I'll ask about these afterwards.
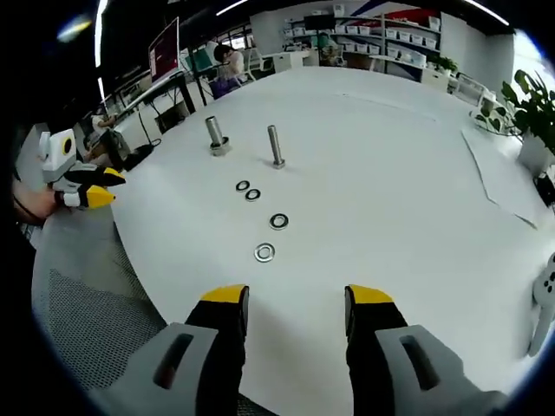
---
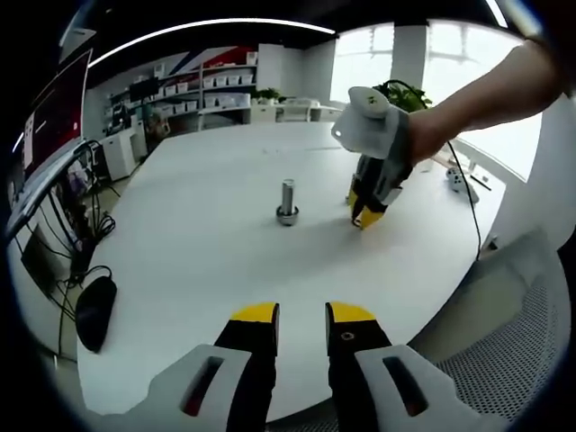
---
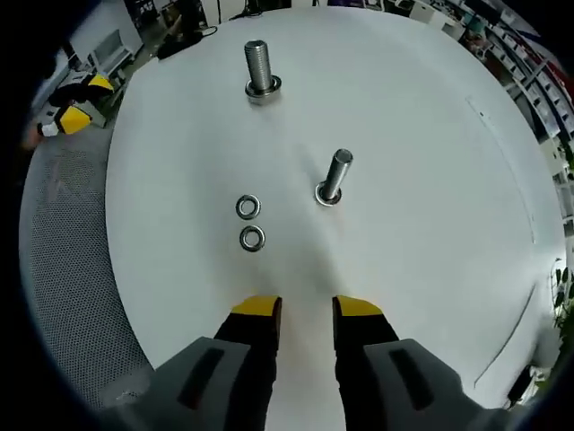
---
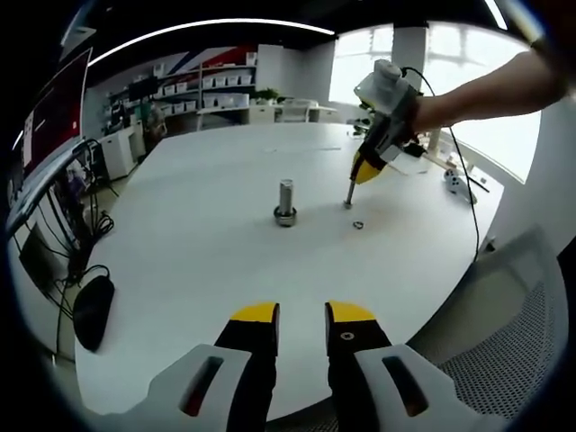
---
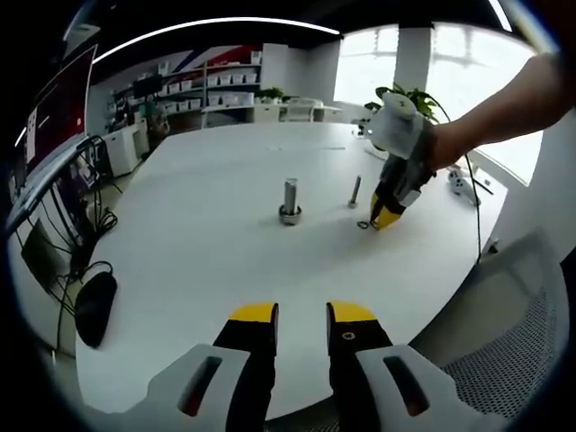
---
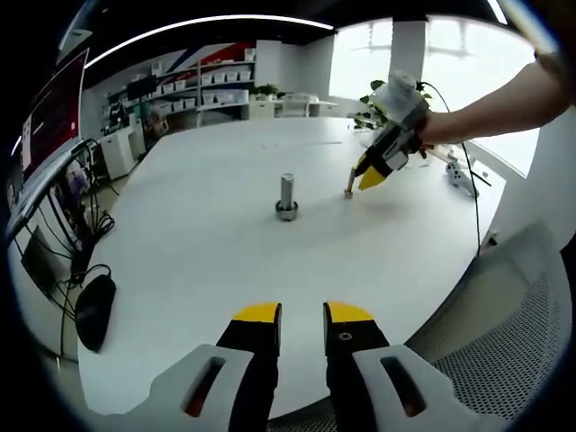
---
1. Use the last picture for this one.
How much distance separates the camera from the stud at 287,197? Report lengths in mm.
273 mm
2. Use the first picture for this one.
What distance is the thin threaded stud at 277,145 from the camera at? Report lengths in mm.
225 mm
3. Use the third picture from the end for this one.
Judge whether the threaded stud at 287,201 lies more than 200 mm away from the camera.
Yes
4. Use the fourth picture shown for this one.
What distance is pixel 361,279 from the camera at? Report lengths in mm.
221 mm
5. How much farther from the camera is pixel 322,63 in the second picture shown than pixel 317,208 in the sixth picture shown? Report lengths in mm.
3070 mm
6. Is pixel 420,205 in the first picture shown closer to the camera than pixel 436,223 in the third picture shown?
No
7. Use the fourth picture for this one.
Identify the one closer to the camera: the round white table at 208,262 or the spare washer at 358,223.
The round white table
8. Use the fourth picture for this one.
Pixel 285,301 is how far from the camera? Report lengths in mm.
192 mm
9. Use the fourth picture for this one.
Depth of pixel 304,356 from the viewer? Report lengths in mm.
144 mm
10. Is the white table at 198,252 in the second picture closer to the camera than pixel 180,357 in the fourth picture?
No
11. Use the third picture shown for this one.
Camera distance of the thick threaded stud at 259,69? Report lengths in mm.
129 mm
